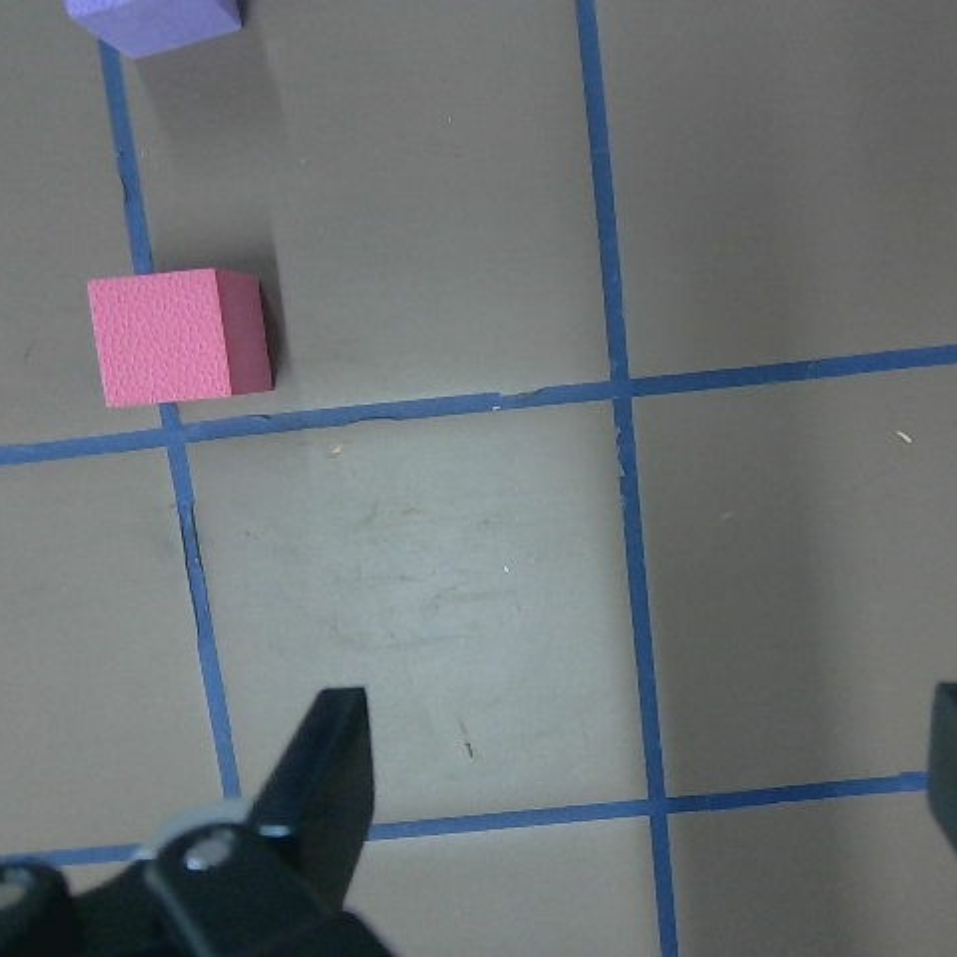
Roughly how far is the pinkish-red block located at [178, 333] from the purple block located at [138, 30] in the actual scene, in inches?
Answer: about 5.7 inches
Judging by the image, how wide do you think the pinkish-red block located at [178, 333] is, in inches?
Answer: about 3.1 inches
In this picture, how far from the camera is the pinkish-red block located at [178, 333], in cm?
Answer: about 42.9 centimeters
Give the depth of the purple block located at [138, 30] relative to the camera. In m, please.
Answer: about 0.436 meters
